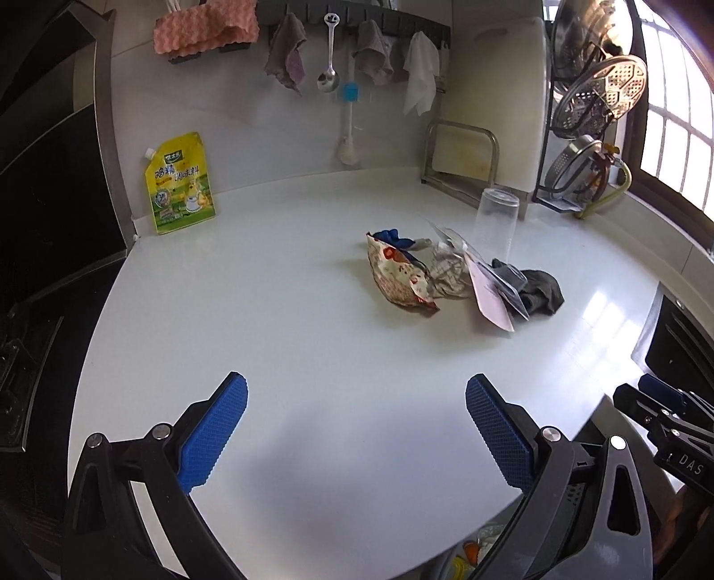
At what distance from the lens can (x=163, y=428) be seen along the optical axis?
6.4 cm

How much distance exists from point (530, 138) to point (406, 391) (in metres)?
0.458

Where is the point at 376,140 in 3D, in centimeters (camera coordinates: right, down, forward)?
(4.4, -35.0, 53.5)

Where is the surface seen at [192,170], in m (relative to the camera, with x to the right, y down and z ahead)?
(-0.305, -0.237, 0.399)

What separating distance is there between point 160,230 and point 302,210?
0.283m

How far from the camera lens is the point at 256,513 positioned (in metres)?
0.119

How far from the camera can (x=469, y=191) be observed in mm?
514

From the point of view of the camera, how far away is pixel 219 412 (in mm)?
83

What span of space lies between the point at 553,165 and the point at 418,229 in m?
0.329

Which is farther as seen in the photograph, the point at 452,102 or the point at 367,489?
the point at 452,102

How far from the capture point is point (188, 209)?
1.378ft

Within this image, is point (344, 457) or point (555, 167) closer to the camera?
point (344, 457)

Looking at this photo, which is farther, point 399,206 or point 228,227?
point 399,206

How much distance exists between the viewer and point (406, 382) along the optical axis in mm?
200

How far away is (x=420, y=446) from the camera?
159 mm

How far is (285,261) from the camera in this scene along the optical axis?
1.085 ft

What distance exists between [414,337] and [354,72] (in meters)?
0.522

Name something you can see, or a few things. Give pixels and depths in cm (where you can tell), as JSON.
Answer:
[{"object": "pink blister pack", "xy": [491, 290], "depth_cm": 23.1}, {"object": "yellow seasoning pouch", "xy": [178, 183], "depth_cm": 39.7}, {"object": "blue scrap", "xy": [393, 237], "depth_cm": 33.6}, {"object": "patterned snack wrapper", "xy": [399, 280], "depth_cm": 27.1}, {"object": "wall rail", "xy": [348, 26]}]
